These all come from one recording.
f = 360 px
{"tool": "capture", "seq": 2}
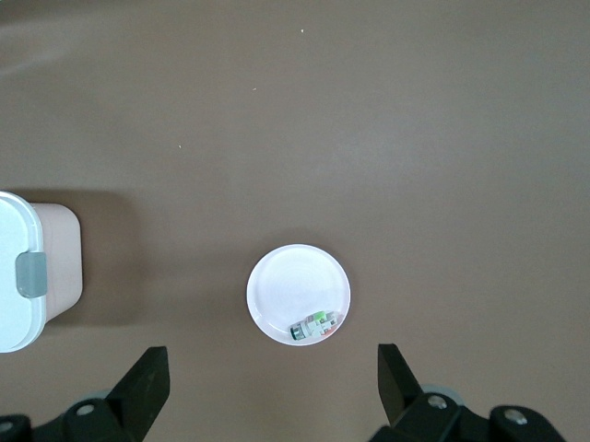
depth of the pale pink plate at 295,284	25.3 in.
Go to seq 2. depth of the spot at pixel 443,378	25.5 in.
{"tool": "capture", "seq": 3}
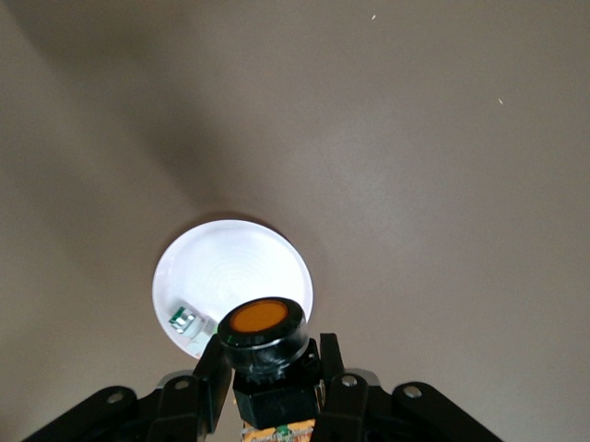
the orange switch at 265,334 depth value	5.0 in.
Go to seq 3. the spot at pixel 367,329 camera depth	17.5 in.
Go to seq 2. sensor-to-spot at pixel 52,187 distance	25.6 in.
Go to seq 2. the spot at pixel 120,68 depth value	24.8 in.
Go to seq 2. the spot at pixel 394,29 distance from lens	23.8 in.
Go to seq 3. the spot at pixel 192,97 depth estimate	15.0 in.
